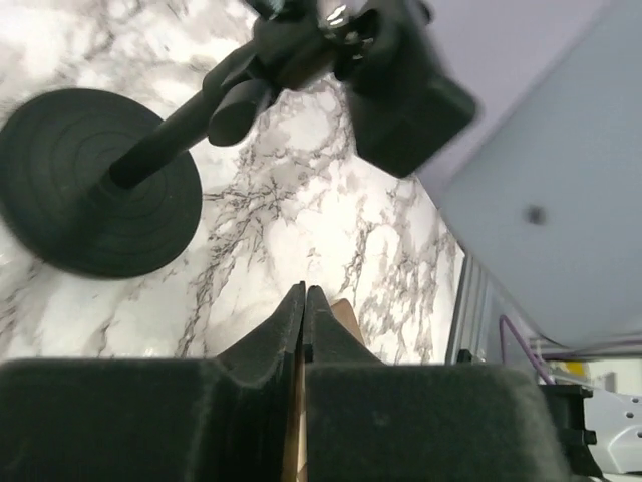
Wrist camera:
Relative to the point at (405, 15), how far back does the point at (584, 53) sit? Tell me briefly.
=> By about 0.297 m.
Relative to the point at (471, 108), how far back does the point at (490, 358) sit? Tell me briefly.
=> By about 0.501 m.
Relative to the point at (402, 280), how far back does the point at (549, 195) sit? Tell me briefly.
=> By about 0.087 m.
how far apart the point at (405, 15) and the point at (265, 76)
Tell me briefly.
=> roughly 0.049 m
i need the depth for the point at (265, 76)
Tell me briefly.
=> Close to 0.128 m.
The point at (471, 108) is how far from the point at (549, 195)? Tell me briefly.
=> ~0.521 m
